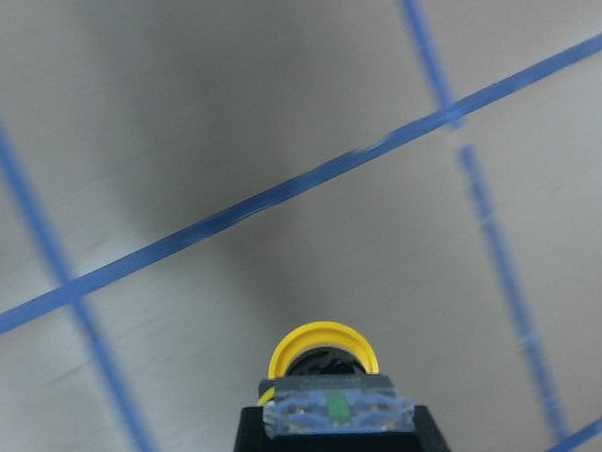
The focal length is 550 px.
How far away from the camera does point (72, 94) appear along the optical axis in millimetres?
293

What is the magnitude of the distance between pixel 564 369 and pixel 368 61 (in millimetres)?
243

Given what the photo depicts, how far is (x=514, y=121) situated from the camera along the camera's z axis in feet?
1.165

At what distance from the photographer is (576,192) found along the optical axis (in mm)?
368

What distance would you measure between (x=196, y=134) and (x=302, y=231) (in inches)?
3.26

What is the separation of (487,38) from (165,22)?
7.77 inches

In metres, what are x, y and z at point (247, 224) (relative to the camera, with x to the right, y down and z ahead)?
(-0.031, -0.001, 0.317)

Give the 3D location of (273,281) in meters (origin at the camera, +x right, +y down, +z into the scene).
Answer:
(-0.016, 0.033, 0.322)

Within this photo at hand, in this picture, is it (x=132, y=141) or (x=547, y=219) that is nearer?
(x=132, y=141)

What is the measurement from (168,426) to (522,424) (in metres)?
0.233

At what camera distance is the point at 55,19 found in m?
0.290

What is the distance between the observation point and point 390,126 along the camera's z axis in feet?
1.102

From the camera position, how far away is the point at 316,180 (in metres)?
0.326

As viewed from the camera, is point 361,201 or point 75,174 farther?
point 361,201

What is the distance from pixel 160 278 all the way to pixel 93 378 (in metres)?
0.066

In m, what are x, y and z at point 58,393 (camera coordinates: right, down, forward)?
(-0.134, 0.092, 0.296)

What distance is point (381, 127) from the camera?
0.334m

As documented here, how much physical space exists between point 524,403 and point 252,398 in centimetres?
18.5

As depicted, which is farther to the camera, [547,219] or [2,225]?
[547,219]

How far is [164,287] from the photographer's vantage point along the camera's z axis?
0.308 m

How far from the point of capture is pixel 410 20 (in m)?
0.336
